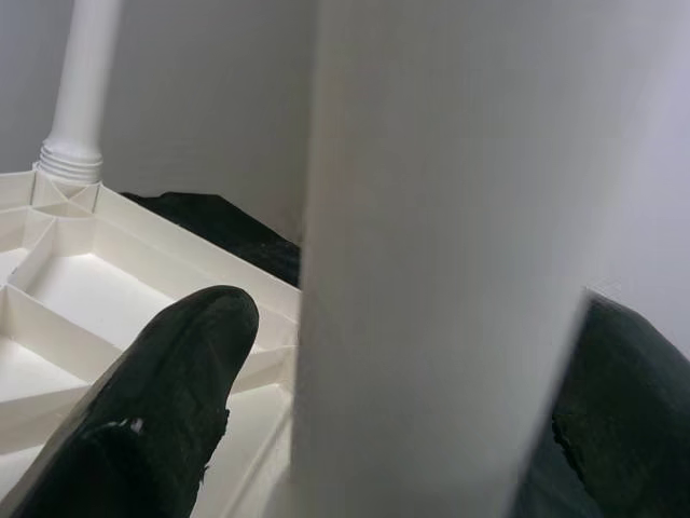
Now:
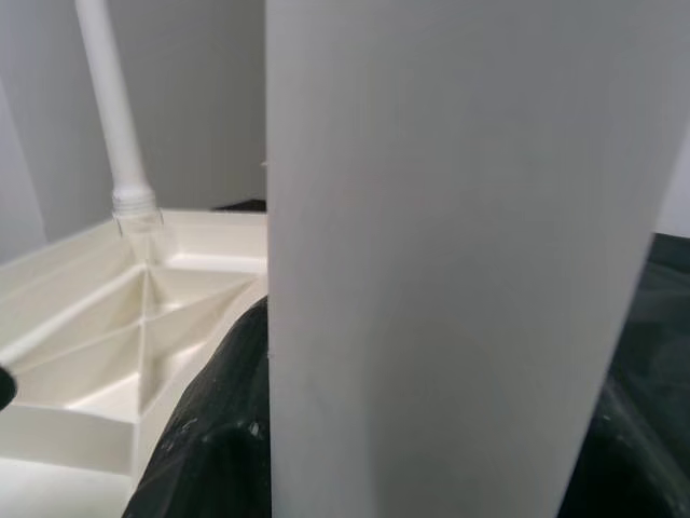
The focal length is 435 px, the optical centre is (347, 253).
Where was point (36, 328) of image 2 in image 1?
out of view
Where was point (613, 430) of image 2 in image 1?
on the gripper
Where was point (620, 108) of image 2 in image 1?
out of view
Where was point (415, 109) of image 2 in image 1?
out of view
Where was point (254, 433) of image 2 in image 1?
on the gripper
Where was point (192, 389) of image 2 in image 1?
on the gripper
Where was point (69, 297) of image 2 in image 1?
out of view
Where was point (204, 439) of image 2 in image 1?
on the gripper
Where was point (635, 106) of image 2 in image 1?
out of view
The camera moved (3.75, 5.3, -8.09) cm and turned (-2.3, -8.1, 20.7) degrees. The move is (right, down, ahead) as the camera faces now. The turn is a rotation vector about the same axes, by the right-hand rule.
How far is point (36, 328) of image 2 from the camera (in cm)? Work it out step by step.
In image 1: out of view, so can't triangulate
Estimated depth ~ 32.4 cm
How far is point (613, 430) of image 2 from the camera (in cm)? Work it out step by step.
In image 1: it moves with the camera, so can't triangulate
Estimated depth ~ 6.0 cm
